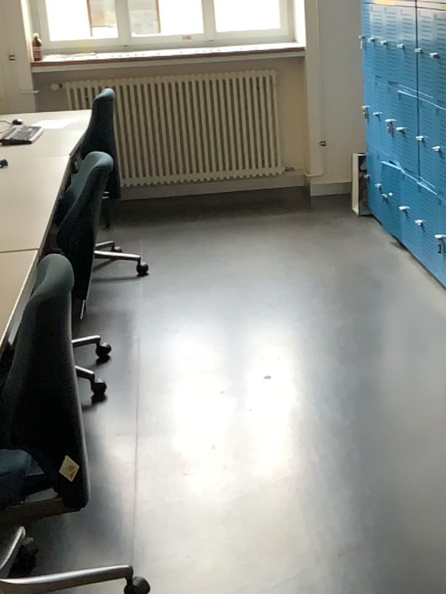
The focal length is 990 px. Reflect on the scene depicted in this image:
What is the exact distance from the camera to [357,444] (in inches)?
125

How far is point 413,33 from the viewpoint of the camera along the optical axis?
4.34 metres

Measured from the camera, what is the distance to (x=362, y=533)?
2.70 meters

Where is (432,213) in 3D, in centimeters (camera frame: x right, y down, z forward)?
(95, -38, 441)

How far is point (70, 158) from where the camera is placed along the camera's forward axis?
439 cm

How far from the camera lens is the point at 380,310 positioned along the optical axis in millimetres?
4343

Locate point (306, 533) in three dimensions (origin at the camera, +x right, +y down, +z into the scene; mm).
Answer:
(230, 638, 2725)

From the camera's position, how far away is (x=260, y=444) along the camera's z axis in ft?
10.6

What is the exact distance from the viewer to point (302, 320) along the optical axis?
431 cm

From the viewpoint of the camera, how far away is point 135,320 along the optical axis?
4.44 m

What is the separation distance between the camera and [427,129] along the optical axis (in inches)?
171
